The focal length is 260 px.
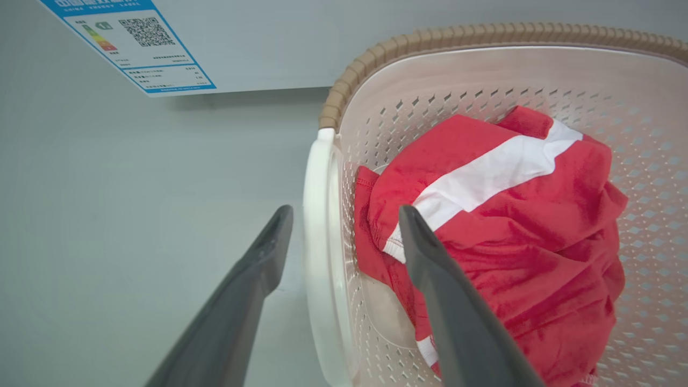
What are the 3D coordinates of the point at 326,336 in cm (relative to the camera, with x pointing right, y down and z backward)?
(-0.8, 5.6, -11.2)

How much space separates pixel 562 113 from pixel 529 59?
80 millimetres

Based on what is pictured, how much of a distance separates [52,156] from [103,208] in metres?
0.088

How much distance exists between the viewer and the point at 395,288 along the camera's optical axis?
21.4 cm

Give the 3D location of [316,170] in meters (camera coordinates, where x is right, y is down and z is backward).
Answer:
(-0.013, -0.016, -0.120)

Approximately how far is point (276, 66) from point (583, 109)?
0.257 meters

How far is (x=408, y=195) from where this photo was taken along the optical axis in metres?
0.204

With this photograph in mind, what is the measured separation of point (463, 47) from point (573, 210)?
0.140 meters

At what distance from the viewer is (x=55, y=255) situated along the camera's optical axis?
0.242 metres

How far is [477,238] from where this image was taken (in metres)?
0.187

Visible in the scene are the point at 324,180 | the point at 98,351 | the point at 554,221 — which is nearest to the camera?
the point at 324,180

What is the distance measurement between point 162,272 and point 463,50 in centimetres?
30.3

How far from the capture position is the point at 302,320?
247 mm

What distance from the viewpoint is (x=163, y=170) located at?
0.873 ft

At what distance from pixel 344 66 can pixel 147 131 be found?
21.9 centimetres

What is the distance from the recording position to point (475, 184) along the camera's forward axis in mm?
201

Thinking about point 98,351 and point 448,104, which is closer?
point 448,104

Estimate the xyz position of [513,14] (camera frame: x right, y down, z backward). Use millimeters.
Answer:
(127, -145, -190)

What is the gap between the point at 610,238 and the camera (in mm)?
182

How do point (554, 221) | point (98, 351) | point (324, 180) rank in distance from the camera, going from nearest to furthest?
point (324, 180) → point (554, 221) → point (98, 351)

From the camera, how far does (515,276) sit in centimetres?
17.7

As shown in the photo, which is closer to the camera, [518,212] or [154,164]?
[518,212]
